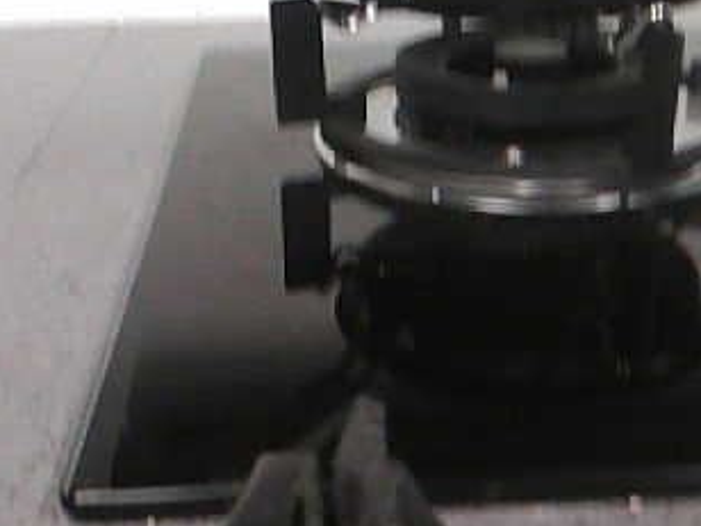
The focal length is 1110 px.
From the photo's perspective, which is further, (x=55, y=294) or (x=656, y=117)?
(x=656, y=117)

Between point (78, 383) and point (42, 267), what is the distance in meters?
0.08

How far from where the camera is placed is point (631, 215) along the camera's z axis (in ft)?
1.25

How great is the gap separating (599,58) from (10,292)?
0.22 m

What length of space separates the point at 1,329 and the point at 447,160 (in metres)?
0.16

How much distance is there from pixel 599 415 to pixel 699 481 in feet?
0.10

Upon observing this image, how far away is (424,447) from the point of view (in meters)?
0.26

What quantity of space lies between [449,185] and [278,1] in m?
0.10

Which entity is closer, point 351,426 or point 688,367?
point 351,426

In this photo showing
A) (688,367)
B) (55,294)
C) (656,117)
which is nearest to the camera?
(688,367)

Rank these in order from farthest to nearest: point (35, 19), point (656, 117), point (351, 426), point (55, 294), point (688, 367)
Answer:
point (35, 19) → point (656, 117) → point (55, 294) → point (688, 367) → point (351, 426)

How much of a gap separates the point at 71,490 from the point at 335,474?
0.473 ft

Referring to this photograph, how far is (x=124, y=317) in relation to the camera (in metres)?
0.33

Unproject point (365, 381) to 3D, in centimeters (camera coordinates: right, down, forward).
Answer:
(0.4, 3.1, 28.9)

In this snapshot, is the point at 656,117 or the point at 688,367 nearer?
the point at 688,367

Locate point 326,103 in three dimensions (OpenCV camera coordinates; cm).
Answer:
(-0.9, -6.2, 43.8)

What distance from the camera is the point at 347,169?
1.388 feet

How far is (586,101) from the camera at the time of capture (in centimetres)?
39.3

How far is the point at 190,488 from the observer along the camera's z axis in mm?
250

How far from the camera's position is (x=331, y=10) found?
41.7cm

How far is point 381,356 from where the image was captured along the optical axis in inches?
11.82

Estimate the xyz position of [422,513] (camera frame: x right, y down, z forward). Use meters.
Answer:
(0.007, 0.024, 0.106)

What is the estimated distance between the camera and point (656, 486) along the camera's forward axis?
0.25 metres
